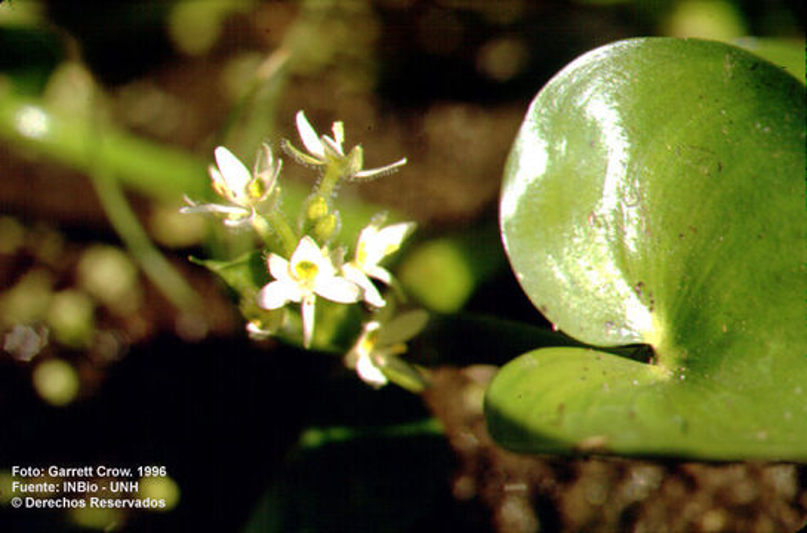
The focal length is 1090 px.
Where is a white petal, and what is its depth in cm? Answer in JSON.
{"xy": [308, 320], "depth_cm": 9.4}
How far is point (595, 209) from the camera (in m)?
0.099
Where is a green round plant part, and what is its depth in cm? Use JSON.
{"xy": [662, 255], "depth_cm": 9.8}
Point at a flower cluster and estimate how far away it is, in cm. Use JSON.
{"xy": [314, 250], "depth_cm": 9.2}
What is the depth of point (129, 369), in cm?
14.4
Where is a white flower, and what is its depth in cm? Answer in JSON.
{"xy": [333, 151], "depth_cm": 9.5}
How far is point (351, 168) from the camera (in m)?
0.096
